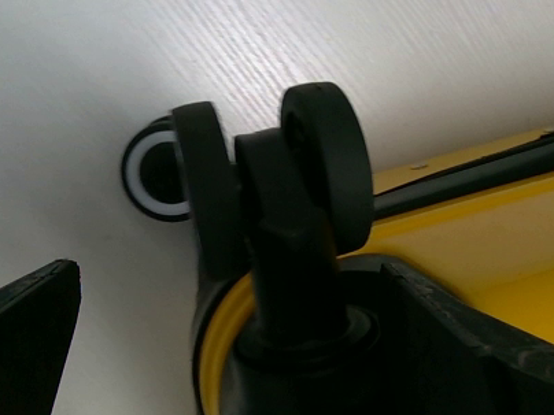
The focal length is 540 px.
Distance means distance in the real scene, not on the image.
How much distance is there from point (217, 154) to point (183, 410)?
26.3 centimetres

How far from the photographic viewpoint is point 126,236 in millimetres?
331

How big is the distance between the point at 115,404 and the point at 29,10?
0.252 m

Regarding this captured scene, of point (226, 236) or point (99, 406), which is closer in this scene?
point (226, 236)

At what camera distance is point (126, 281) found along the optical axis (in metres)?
0.337

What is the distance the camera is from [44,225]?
31.9cm

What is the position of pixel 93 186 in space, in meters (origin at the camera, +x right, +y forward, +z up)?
(-0.111, 0.321, 0.012)

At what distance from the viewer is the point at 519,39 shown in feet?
1.181

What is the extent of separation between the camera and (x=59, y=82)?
30.5 cm

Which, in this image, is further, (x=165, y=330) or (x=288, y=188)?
(x=165, y=330)

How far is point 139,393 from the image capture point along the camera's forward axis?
35.4cm

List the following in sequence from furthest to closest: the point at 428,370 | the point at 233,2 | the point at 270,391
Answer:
the point at 233,2
the point at 270,391
the point at 428,370

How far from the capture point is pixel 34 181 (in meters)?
0.313

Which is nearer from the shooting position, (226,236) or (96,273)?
(226,236)

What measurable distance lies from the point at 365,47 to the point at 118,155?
6.55 inches

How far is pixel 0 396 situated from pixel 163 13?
25.7 cm

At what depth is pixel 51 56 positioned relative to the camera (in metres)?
0.301

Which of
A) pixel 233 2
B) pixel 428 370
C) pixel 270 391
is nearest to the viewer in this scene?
pixel 428 370

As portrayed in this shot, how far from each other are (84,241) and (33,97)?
0.297 ft

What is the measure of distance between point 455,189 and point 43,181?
23.0 cm

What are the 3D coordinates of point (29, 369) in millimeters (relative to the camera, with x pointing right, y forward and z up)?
(-54, 114, -36)

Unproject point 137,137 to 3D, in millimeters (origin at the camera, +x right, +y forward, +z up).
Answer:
(-81, 311, 41)

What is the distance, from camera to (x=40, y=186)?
0.314 m
